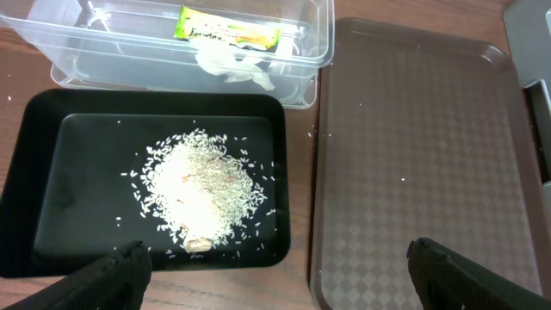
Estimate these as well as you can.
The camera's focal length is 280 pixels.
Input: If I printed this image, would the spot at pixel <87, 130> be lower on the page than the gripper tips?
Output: no
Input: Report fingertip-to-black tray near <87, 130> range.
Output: 32.4 centimeters
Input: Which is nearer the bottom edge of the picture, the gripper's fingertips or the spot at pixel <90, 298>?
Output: the spot at pixel <90, 298>
